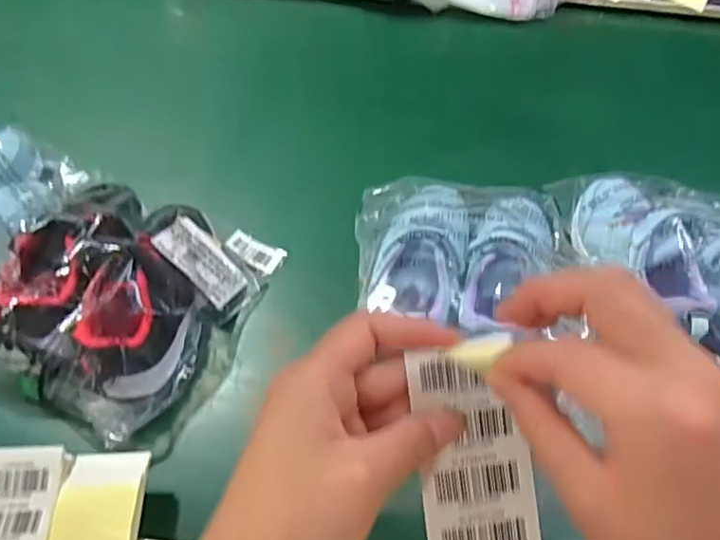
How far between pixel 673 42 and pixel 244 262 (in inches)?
25.01

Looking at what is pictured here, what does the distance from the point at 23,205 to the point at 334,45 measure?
0.438 meters

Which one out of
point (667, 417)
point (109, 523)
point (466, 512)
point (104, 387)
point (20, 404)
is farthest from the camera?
point (20, 404)

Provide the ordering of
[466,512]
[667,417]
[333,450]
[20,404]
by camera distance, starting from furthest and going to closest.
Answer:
[20,404]
[466,512]
[333,450]
[667,417]

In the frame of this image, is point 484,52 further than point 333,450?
Yes

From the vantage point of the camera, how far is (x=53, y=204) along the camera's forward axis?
0.553 metres

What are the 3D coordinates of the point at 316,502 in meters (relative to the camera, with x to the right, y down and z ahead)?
(-0.015, 0.085, 0.210)

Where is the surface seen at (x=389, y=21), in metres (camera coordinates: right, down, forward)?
(0.043, -0.336, 0.786)

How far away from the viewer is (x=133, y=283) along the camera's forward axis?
0.444 meters

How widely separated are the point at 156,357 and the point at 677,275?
0.411m

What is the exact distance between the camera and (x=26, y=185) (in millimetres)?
549

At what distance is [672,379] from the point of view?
0.178 meters

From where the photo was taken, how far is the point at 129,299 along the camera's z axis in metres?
0.439

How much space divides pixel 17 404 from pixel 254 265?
21.6cm

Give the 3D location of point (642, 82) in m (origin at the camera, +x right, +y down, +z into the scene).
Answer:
(0.377, -0.249, 0.742)

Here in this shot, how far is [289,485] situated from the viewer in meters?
0.214

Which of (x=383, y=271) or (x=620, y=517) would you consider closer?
(x=620, y=517)

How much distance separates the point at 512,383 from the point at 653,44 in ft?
2.327

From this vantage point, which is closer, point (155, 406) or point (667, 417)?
point (667, 417)

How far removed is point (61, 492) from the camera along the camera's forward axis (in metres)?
0.391

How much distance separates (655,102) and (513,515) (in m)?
0.670

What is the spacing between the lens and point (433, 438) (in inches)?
9.58

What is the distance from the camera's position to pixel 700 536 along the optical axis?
181 millimetres
